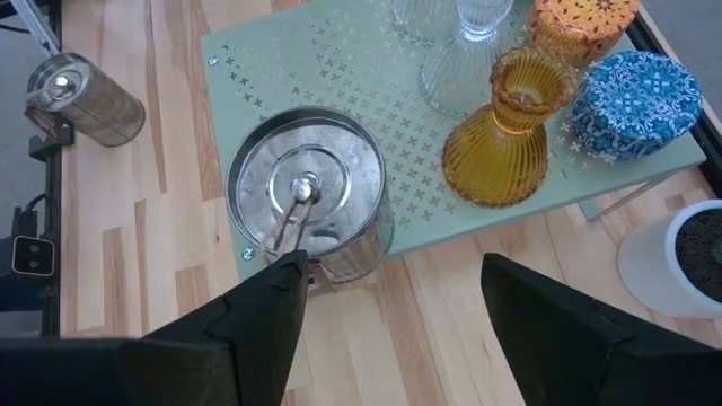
**Question:** Distance from camera to point <279, 102> minus distance to point <245, 293>: what is it?
**Answer:** approximately 20.6 cm

**Question:** Is point <351, 112> nearer the camera than point <463, 243>, or is it the reverse?
**Answer:** point <351, 112>

**Question:** From where the camera stands, is point <344, 332> or point <483, 85> closer?
**Answer:** point <483, 85>

**Question:** what depth is point <278, 170> at
**Answer:** approximately 16.7 cm

**Question:** Q: distance between point <279, 102> and point <278, 170>?
**Answer:** approximately 13.3 cm

**Question:** How much distance lies between point <463, 243> and point <245, 293>, point to point?
**Answer:** approximately 33.4 cm

